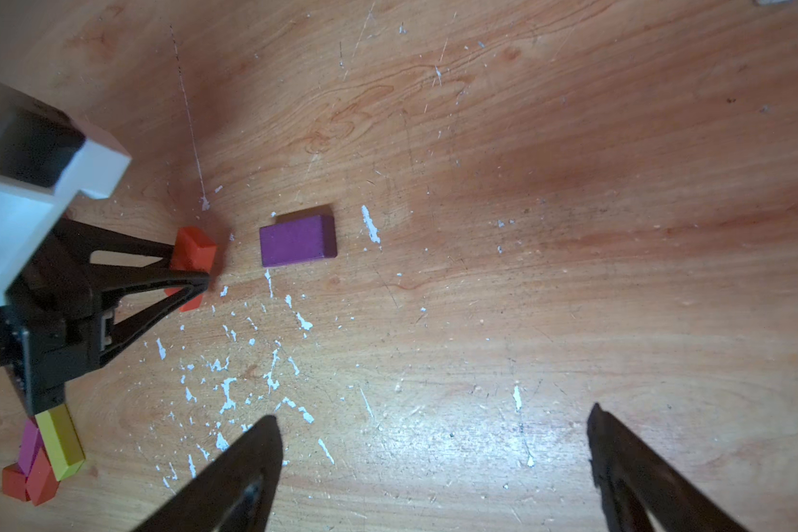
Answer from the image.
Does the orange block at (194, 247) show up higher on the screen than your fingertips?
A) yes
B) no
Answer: A)
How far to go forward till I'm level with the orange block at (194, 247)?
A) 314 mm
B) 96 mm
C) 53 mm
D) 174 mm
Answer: D)
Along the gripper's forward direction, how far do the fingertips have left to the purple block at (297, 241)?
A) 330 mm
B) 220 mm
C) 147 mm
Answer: C)
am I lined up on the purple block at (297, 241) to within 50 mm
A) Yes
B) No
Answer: B)
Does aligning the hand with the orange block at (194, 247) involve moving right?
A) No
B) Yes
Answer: A)
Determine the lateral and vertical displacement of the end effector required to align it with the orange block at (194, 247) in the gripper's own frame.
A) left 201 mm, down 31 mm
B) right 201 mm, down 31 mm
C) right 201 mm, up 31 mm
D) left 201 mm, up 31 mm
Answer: A)
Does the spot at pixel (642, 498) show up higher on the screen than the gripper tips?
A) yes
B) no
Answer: B)
